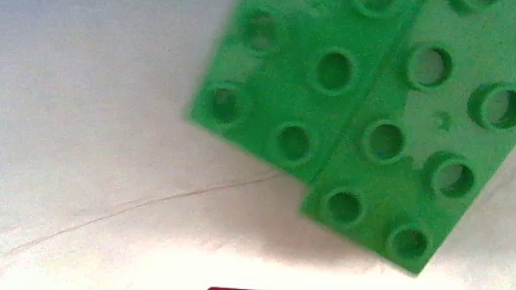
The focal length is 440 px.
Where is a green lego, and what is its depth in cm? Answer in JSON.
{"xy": [501, 30], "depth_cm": 8.0}
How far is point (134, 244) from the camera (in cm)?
12.7
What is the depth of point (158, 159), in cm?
11.8
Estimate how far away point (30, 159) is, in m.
0.123
